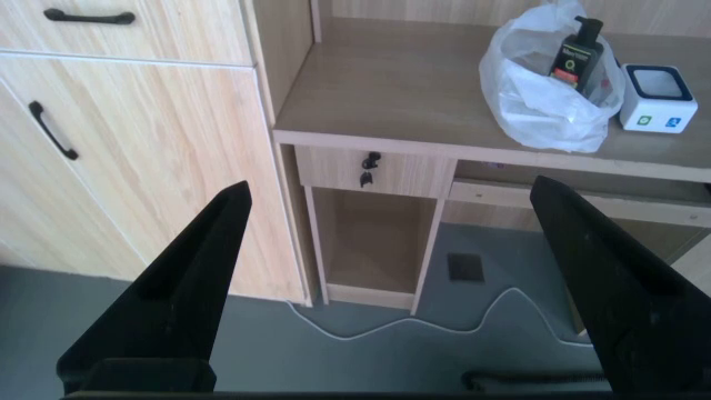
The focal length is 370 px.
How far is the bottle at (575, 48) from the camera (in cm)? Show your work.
True size ≈ 6.8 cm
Edge pixels: (562, 42), (598, 60)
Size in pixels = √((598 − 562)² + (60 − 42)²) = 40 px
Distance = focal length × true size / size in pixels = 370 × 6.8 / 40 = 62.9 cm
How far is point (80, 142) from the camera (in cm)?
68.9
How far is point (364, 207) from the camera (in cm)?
120.9
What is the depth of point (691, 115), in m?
0.602
